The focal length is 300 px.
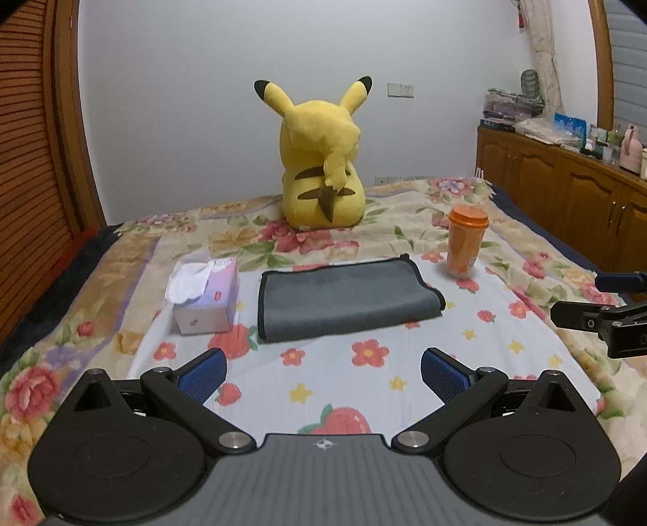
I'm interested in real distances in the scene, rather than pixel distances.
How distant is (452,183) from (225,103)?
126.5 cm

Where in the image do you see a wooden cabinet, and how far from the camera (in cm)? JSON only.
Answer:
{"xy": [567, 194], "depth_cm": 110.8}

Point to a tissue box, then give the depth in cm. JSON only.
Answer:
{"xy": [205, 295], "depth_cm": 44.5}

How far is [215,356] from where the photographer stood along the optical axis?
126 mm

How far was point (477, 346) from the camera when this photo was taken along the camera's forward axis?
40.2 cm

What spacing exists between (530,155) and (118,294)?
1903 millimetres

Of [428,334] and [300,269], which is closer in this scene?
[428,334]

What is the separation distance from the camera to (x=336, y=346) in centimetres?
42.4

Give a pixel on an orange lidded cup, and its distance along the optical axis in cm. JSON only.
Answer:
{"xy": [465, 247], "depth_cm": 53.1}

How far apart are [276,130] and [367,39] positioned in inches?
30.80

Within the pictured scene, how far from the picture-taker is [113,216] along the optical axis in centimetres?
163.6

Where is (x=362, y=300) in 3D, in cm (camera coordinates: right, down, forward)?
(6.4, 6.2, 49.7)

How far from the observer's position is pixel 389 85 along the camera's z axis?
1568mm

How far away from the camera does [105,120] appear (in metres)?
1.328

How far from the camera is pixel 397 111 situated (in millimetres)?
1659

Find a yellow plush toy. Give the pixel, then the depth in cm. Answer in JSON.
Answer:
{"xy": [323, 161], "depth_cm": 76.1}

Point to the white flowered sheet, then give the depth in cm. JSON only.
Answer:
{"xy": [364, 373], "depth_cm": 37.9}

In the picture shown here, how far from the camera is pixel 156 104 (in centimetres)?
137.3

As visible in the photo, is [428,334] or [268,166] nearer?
[428,334]

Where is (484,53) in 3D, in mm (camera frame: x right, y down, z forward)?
(1075, -1444, 1466)

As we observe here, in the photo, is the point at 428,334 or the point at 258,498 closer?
the point at 258,498

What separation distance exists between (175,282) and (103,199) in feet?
5.565
